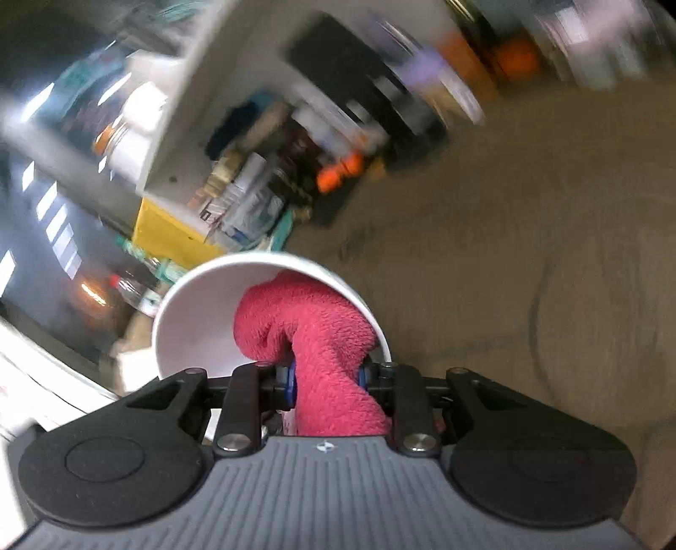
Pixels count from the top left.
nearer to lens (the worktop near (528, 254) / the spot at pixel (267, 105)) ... the worktop near (528, 254)
